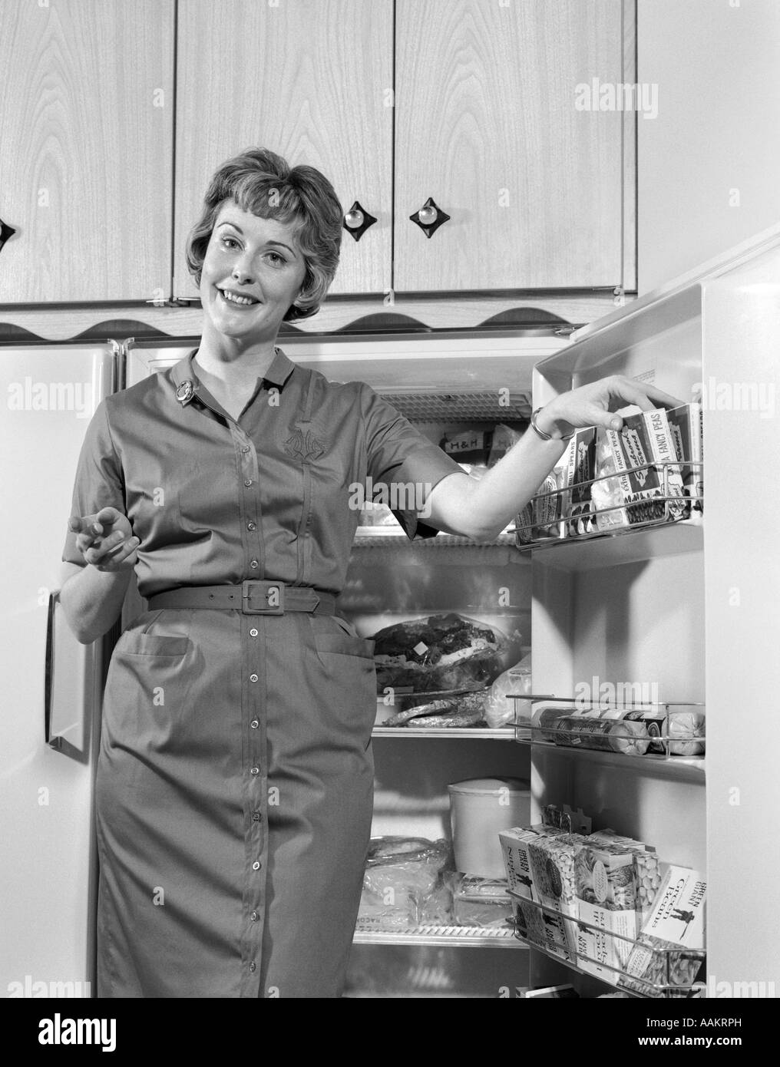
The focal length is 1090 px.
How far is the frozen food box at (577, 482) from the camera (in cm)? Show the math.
Endpoints: (579, 430), (576, 536)
True size ≈ 16.6 cm
Size in pixels = √((579 − 576)² + (536 − 430)²) = 106 px
Depth = focal length × true size ÷ size in pixels = 1090 × 16.6 ÷ 106 = 170.7 cm
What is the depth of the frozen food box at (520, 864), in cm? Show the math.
Endpoints: (519, 828), (517, 895)
True size ≈ 11.2 cm
Size in pixels = √((519 − 517)² + (895 − 828)²) = 67 px
Depth = focal length × true size ÷ size in pixels = 1090 × 11.2 ÷ 67 = 182.2 cm
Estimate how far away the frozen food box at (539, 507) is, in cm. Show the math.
Endpoints: (553, 470), (546, 539)
True size ≈ 11.4 cm
Size in pixels = √((553 − 546)² + (539 − 470)²) = 69 px
Depth = focal length × true size ÷ size in pixels = 1090 × 11.4 ÷ 69 = 180.1 cm
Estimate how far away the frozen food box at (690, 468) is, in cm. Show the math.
Endpoints: (683, 405), (700, 516)
True size ≈ 14.9 cm
Size in pixels = √((700 − 683)² + (516 − 405)²) = 112 px
Depth = focal length × true size ÷ size in pixels = 1090 × 14.9 ÷ 112 = 145.0 cm
